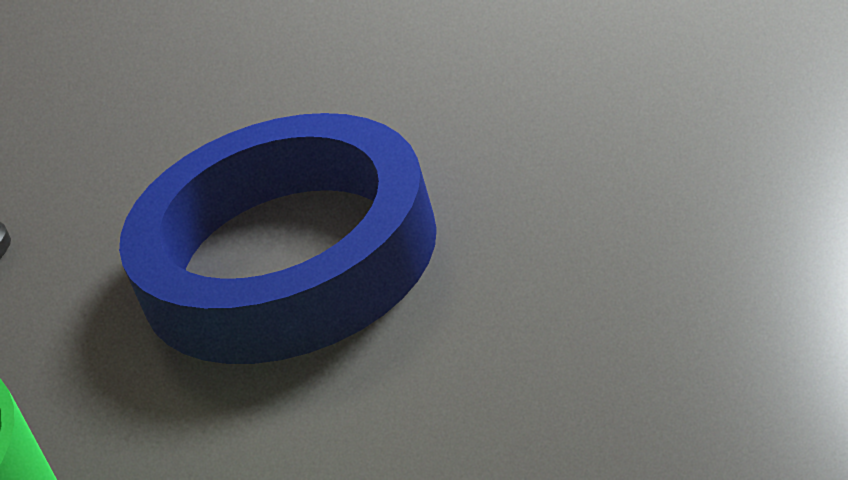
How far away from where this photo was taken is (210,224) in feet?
1.885

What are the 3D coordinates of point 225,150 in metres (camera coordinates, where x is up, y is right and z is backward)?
(0.032, -0.070, -0.572)

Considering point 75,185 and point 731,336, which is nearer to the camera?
point 731,336

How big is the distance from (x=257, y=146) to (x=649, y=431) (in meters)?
0.191

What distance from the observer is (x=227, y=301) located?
0.503 metres

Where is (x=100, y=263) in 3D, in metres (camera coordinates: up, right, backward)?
(-0.008, -0.116, -0.578)

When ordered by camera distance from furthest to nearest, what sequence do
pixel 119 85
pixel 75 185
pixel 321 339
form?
pixel 119 85, pixel 75 185, pixel 321 339

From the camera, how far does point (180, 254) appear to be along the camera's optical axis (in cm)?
56.0

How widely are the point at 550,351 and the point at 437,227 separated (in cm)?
8.0

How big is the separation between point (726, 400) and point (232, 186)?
0.206 meters

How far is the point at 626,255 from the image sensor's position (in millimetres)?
513

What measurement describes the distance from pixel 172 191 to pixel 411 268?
0.094m

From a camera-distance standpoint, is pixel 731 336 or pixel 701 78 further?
pixel 701 78

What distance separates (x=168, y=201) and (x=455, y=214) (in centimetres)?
9.9

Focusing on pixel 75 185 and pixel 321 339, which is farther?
pixel 75 185

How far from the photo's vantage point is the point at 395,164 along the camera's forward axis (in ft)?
1.772

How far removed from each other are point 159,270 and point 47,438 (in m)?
0.064

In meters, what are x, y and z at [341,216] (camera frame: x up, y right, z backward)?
(0.008, -0.029, -0.566)

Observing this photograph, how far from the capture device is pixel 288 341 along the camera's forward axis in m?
0.508

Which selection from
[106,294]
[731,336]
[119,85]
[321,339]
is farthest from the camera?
[119,85]

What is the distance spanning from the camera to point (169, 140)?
0.633m

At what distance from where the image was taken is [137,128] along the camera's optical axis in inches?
25.43

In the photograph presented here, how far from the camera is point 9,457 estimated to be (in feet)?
1.149
